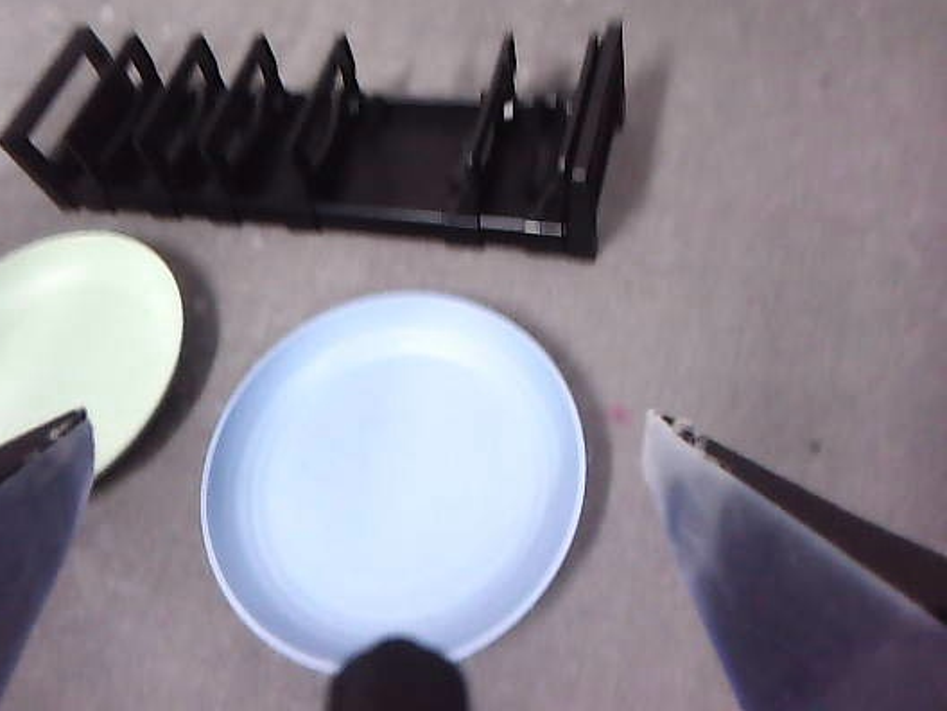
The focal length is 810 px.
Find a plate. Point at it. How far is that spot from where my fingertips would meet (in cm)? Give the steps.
Where the fingertips would meet: at (386, 433), depth ≈ 13.4 cm
Plate: at (395, 476), depth ≈ 43.1 cm
Ahead = object depth - fingertip depth = 43.1 - 13.4 = 29.7 cm
Right of the fingertips ≈ 0.4 cm
Down from the fingertips ≈ 8.0 cm
Straight-line distance = √(ahead² + right² + down²) = √(29.7² + 0.4² + 8.0²) = 30.8 cm
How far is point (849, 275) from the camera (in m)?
0.43
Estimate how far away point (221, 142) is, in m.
0.53
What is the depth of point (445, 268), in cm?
49.9
